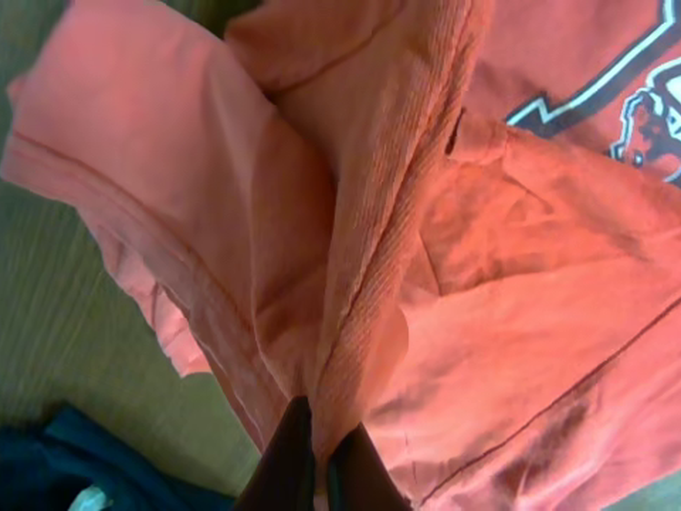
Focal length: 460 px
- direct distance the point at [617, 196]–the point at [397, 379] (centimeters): 13
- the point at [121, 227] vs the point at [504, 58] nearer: point at [504, 58]
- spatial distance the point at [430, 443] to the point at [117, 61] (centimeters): 25
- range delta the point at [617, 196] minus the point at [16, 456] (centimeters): -15
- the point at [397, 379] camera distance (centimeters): 24
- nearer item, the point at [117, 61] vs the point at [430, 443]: point at [117, 61]
